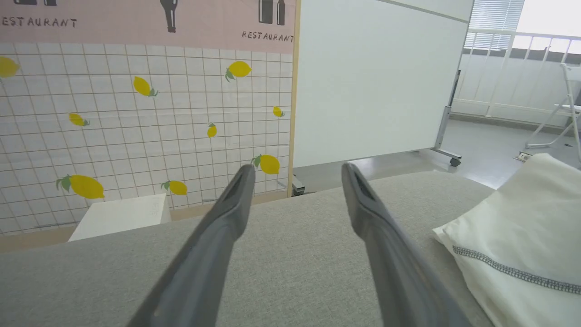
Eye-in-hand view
[request] How far does the camera sit from point x=101, y=251? Use a full sentence.
[reply] The distance from the camera to point x=101, y=251 comes out to 0.264 metres.
[request] how much behind point x=337, y=15 is point x=403, y=61
Use a full sentence.
[reply] The additional distance from the camera to point x=403, y=61, beyond point x=337, y=15, is 0.233 metres.
[request] Please tell me the depth of point x=101, y=155 as seen from the camera. Use a full sentence.
[reply] From where the picture was taken, point x=101, y=155 is about 0.658 metres away.
[request] How much distance separates the camera from point x=266, y=240? Use a full sentence.
[reply] The range from the camera to point x=266, y=240 is 0.286 metres.
